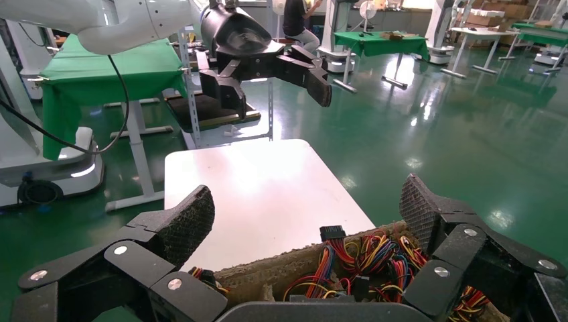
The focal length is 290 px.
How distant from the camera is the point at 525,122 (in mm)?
2880

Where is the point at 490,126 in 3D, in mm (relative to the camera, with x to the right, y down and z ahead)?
(1970, -363, 2788)

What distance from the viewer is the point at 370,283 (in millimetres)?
382

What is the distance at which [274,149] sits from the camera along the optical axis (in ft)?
3.867

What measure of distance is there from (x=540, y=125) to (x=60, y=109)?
3851mm

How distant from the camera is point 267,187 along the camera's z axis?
0.982 meters

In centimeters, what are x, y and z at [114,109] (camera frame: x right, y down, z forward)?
(-180.0, -58.0, 305.4)

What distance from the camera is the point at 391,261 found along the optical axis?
0.373m

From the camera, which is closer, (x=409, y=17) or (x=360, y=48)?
(x=360, y=48)

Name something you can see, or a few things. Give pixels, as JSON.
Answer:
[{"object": "wire bundles", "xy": [375, 258]}]

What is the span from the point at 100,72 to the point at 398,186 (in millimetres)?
1894

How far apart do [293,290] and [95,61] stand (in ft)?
5.694

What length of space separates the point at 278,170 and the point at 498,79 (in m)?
4.333

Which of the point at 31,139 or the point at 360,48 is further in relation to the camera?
the point at 360,48

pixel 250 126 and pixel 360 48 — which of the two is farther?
pixel 360 48

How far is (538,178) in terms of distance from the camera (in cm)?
210.6

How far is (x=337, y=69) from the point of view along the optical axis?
4.133 meters

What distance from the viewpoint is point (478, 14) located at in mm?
4564
